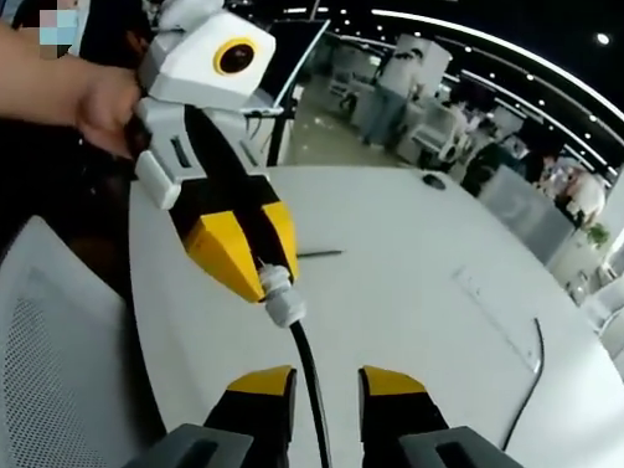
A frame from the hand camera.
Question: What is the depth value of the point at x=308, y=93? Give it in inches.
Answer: Approx. 173.1 in

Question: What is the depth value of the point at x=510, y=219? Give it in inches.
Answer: Approx. 34.5 in

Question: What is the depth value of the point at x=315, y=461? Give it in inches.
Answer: Approx. 7.8 in

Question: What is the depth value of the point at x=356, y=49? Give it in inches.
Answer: Approx. 163.0 in

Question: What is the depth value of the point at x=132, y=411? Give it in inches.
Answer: Approx. 7.3 in

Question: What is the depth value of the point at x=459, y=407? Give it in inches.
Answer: Approx. 10.7 in

